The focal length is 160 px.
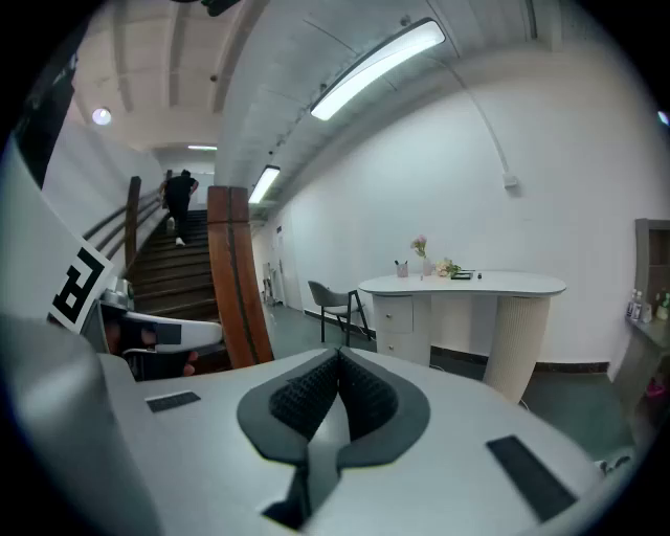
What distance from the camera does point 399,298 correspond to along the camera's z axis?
87.3cm

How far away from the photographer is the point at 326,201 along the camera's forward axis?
2113 mm

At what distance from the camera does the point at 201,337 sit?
0.432 feet

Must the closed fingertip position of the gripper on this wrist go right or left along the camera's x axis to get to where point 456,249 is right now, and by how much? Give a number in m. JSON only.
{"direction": "right", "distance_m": 0.901}

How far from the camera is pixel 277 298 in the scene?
165.81 inches

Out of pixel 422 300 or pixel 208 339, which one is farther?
pixel 422 300

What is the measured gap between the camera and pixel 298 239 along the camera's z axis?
284.3 cm

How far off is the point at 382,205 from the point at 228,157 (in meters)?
2.28

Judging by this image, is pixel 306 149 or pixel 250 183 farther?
pixel 250 183

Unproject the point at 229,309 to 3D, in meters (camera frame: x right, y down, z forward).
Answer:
(-0.411, 0.154, 0.519)

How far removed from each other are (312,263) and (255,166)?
192.3 cm

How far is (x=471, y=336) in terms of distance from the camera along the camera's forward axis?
3.152ft

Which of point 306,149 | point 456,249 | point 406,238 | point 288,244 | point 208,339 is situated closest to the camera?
point 208,339

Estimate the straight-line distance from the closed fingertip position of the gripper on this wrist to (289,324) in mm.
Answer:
2856

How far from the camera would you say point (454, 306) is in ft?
3.48

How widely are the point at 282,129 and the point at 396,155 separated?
4.885ft

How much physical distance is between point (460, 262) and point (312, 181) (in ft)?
7.52

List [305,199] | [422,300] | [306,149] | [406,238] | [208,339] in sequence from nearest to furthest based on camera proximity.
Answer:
[208,339] < [422,300] < [406,238] < [306,149] < [305,199]

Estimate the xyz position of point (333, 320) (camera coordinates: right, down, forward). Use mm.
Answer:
(-79, 819, 2397)

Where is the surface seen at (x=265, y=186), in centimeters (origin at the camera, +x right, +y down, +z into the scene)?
(-122.0, -136.8, 232.4)

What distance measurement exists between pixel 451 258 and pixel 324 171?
198.5 centimetres

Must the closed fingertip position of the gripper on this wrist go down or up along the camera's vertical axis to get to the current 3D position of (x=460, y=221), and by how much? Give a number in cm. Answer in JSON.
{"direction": "up", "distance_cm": 40.4}

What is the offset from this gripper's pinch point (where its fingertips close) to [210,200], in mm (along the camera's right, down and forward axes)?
(-480, -314, 371)

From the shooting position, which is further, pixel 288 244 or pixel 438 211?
pixel 288 244

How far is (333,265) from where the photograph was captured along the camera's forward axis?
2.17m

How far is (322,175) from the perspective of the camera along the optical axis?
6.881ft

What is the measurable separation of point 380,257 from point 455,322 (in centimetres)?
91.1
